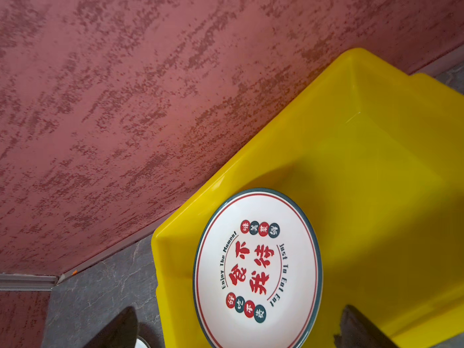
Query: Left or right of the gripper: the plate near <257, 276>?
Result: right
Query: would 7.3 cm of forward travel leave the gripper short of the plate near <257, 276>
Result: Yes.
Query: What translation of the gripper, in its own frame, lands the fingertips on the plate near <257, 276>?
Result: Right: 3.2 cm / down: 12.9 cm / forward: 14.9 cm.
